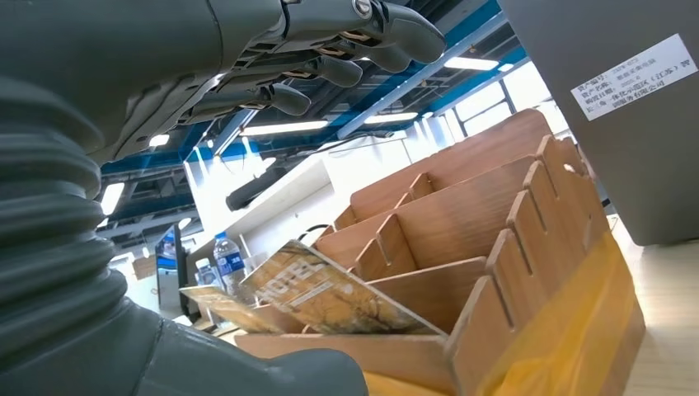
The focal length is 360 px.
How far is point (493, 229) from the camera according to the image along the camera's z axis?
200 mm

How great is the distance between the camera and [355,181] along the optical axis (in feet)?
1.931

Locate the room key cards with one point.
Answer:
[330, 293]
